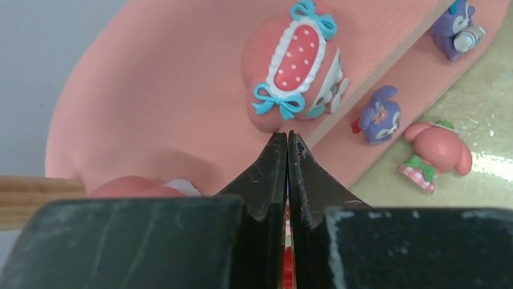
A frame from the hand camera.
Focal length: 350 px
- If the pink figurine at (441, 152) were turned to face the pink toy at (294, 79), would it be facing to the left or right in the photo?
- Left.
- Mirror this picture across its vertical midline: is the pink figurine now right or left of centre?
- Left.
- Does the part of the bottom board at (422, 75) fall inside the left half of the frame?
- No.
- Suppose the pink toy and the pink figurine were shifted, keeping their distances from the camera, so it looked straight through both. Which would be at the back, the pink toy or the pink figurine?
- The pink figurine.
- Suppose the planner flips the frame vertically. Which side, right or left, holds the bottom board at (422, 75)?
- Right.
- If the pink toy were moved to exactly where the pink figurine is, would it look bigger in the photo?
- No.
